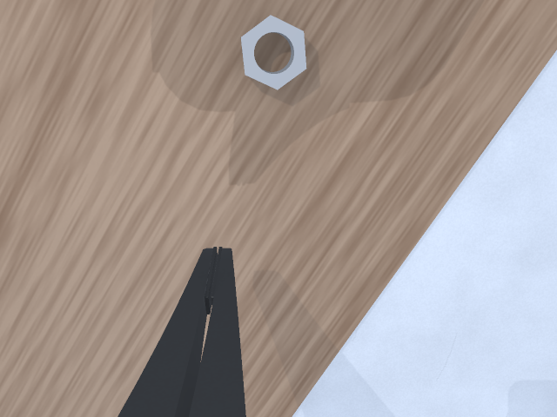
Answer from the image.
| the spot at pixel column 444, row 228 distance from the nut at column 295, row 58 (centimeters) | 9 |
| the nut at column 295, row 58 z distance from camera (centimeters) | 16 |
| depth at the spot at pixel column 507, row 21 (centimeters) | 17 |
| the spot at pixel column 211, row 184 camera distance (centimeters) | 18 |
| distance camera to the spot at pixel column 297, row 79 (centimeters) | 17 |
| the spot at pixel column 444, row 228 z distance from camera (centimeters) | 20 |
